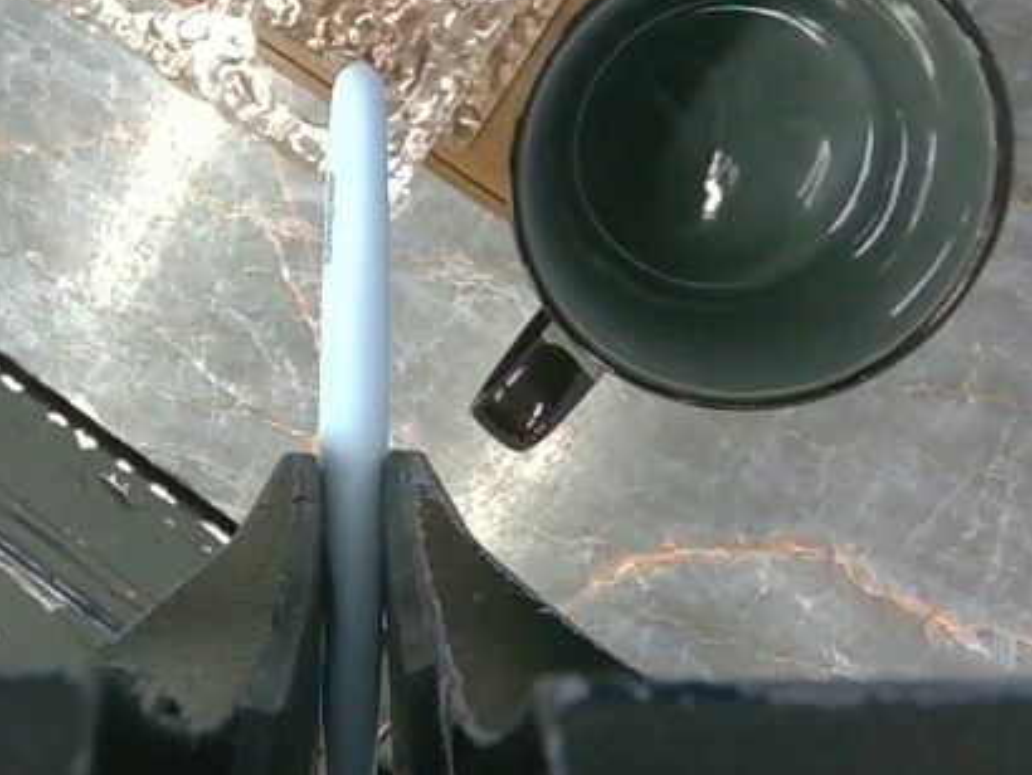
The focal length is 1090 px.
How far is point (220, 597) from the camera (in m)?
0.091
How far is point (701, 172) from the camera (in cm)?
28.0
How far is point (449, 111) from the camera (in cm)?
21.8
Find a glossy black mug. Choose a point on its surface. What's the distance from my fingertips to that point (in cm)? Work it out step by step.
Where the fingertips would meet: pixel (355, 468), depth ≈ 15.0 cm
Glossy black mug: pixel (761, 139), depth ≈ 27.4 cm
Ahead = object depth − fingertip depth = 27.4 − 15.0 = 12.4 cm
Right of the fingertips ≈ 10.1 cm
Down from the fingertips ≈ -6.9 cm
Total distance = √(ahead² + right² + down²) = √(12.4² + 10.1² + (-6.9)²) = 17.4 cm
